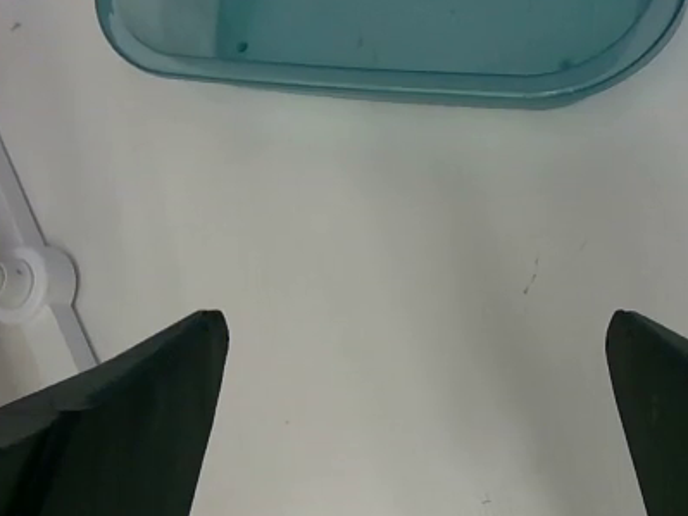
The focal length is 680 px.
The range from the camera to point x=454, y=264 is 16.4 inches.
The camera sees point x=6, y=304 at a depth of 19.3 inches.
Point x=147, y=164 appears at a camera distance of 20.3 inches.
